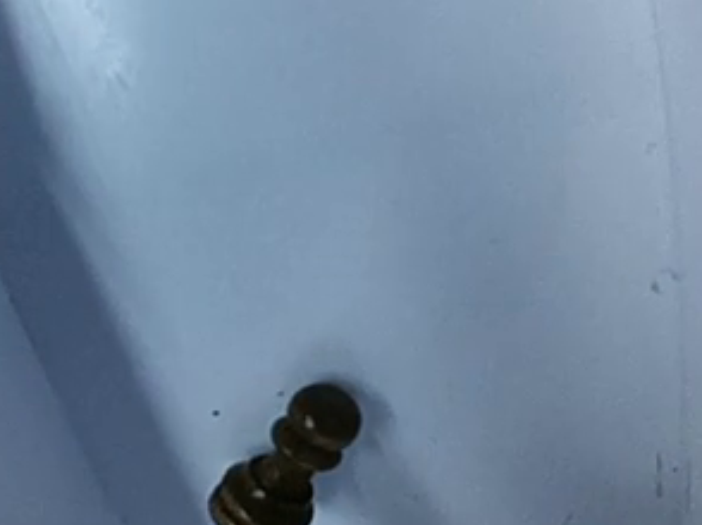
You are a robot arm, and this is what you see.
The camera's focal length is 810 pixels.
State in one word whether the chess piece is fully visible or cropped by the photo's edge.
Cropped
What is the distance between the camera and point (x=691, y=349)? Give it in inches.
4.6
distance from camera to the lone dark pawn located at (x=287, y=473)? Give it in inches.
4.8
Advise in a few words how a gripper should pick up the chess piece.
Grip gently around its narrow neck.
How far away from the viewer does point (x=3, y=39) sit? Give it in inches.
3.9
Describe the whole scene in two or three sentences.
A dark brown chess pawn with a rounded head lies on a smooth, pale bluish surface, partly cut off by the bottom edge of the photo. The surface has a few small dark specks and marks, and a darker band runs diagonally down the left side. The rest of the view is mostly empty.
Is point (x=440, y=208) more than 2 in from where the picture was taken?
Yes
